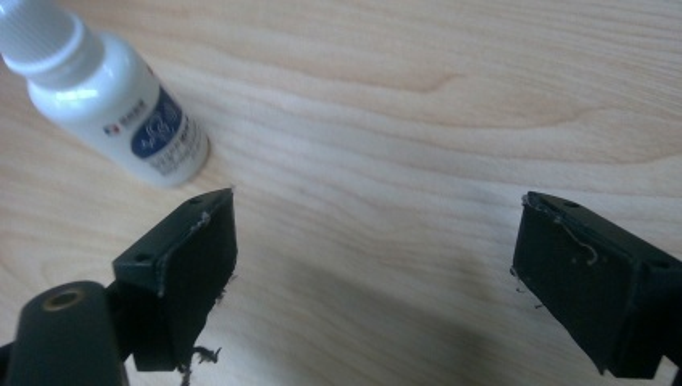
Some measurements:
Between the point at x=394, y=251 and the bottle near x=118, y=100, which is at greater depth?
The point at x=394, y=251.
how far between the bottle near x=118, y=100 and the point at x=269, y=52
Measure in cm.
Approximately 7.9cm.
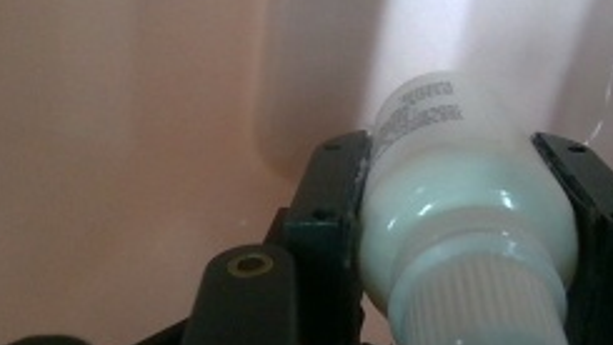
how far between the small white bottle near x=466, y=218 and the point at x=441, y=138
Measure in cm.
Approximately 1.5cm.
